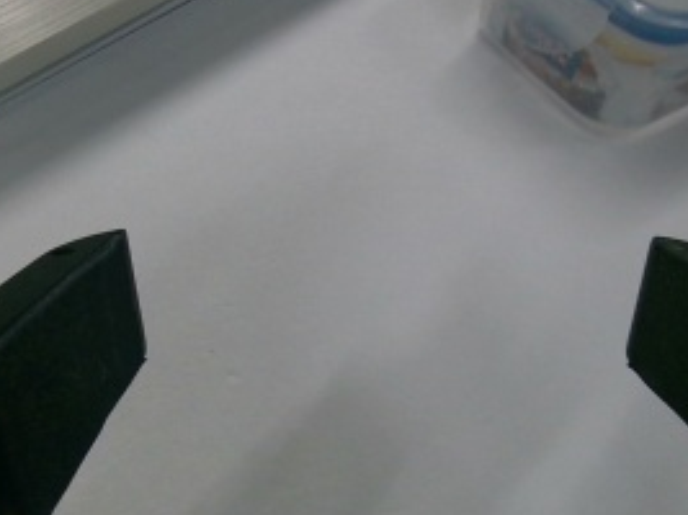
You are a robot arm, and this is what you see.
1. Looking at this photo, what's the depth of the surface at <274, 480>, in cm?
14 centimetres
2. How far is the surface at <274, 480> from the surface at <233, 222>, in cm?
8 centimetres
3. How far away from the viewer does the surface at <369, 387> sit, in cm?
15 centimetres
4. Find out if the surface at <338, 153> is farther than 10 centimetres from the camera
yes
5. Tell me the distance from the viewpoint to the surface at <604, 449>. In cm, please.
14 centimetres
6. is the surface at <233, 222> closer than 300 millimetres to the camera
yes
